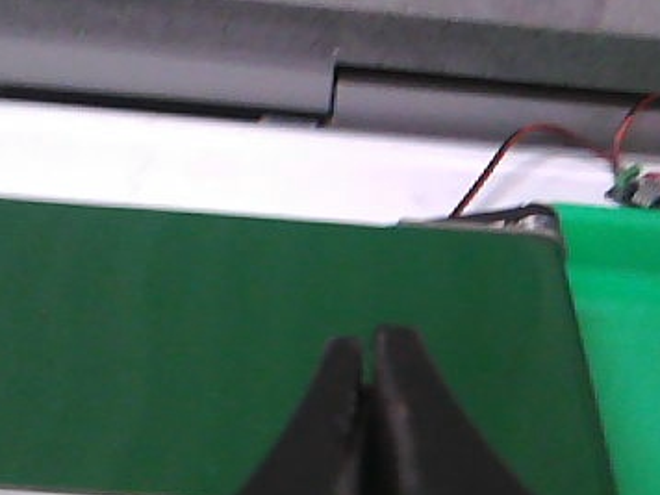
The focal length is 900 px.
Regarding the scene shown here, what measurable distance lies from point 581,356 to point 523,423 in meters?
0.04

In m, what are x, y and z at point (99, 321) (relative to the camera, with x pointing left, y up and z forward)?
(0.089, -0.028, 0.362)

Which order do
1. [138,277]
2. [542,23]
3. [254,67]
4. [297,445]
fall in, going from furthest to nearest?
1. [254,67]
2. [542,23]
3. [138,277]
4. [297,445]

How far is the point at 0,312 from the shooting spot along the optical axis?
14.29 inches

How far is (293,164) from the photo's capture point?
0.56m

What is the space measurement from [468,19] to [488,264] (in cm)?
19.0

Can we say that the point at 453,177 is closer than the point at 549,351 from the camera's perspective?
No

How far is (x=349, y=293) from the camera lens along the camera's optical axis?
15.01 inches

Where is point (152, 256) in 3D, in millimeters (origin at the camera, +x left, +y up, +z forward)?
(75, -4, 391)

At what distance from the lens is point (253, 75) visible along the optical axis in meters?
0.57

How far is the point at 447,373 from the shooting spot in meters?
0.35

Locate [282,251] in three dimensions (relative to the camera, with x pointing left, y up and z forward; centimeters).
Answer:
(2.0, -0.1, 39.8)

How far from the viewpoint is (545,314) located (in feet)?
1.23

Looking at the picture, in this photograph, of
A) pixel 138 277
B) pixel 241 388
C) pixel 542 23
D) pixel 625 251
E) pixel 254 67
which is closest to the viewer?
pixel 241 388

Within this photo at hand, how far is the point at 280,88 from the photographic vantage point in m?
0.57

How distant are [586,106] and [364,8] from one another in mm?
157

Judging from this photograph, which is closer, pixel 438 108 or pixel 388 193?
pixel 388 193

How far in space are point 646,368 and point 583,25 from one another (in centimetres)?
20.8

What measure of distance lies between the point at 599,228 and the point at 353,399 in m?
0.41

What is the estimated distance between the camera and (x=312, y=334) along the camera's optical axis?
14.32 inches

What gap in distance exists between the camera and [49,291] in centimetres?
37.2

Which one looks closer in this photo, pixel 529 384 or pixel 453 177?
pixel 529 384

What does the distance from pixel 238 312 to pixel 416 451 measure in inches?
11.34
